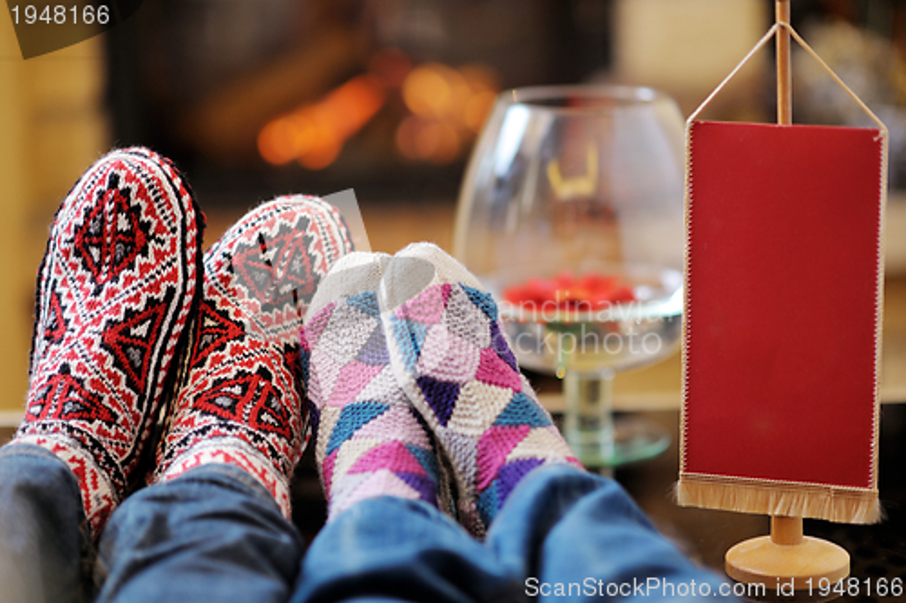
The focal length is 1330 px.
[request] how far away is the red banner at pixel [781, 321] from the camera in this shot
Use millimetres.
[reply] 816 mm
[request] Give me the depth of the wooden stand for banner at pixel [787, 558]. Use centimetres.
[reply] 86.1 cm
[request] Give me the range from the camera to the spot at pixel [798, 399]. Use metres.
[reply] 0.820 m
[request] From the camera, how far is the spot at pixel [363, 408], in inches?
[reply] 36.1 in
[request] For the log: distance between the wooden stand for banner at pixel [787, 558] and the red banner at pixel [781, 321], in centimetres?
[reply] 16.1 cm
